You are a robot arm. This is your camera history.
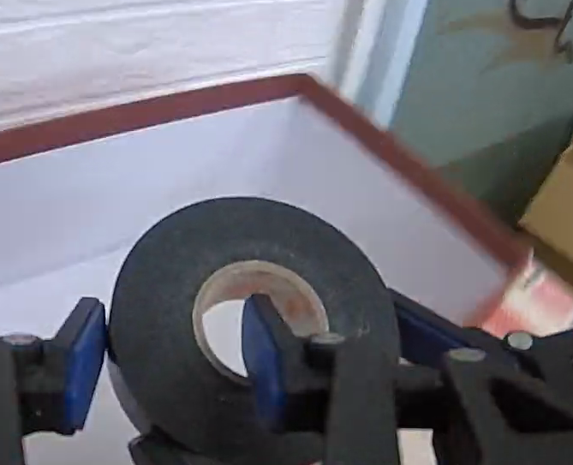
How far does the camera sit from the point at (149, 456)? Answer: Around 133 millimetres
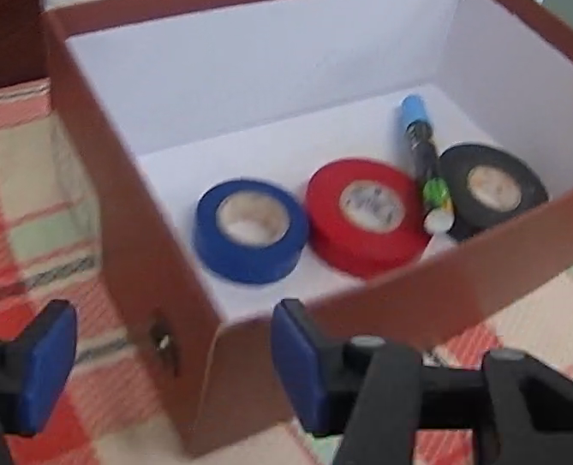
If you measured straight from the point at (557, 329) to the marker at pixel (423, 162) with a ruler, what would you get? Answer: Around 120 millimetres
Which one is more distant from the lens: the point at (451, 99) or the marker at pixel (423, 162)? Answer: The point at (451, 99)
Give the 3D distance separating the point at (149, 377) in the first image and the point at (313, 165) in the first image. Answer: Around 263 millimetres
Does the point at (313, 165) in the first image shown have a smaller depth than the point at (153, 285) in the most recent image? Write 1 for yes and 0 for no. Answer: 0
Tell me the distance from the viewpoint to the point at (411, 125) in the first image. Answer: Around 799 millimetres
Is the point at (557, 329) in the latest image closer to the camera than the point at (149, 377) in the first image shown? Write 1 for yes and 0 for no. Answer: 0
